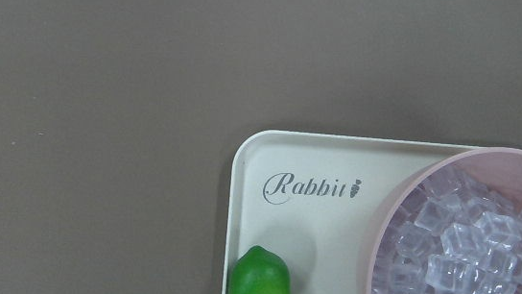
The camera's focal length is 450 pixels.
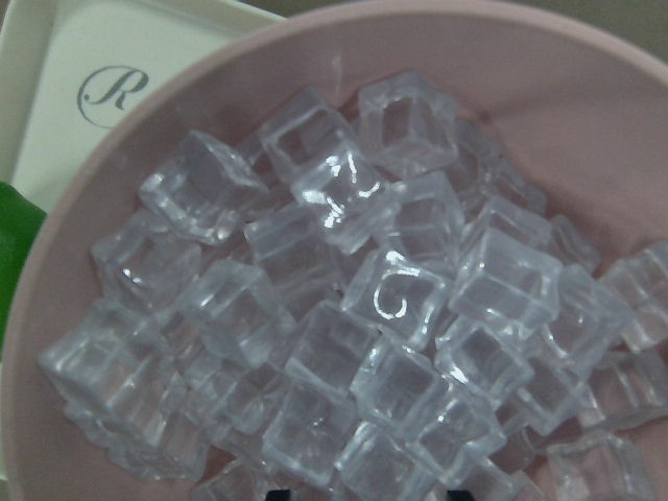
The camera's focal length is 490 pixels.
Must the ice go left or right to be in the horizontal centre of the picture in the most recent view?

right

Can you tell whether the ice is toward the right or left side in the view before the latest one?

right

